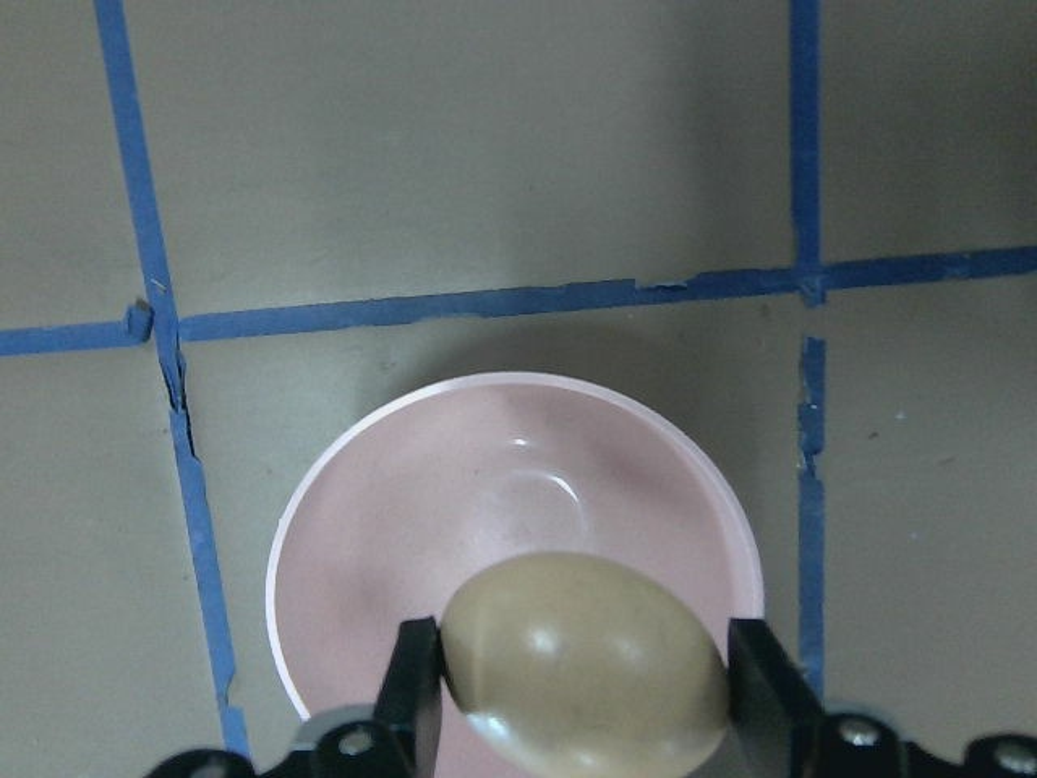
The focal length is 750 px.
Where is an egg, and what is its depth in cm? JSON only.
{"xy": [585, 671], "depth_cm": 14.2}
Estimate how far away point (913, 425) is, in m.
0.281
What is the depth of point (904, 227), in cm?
26.7
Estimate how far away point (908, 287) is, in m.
0.271
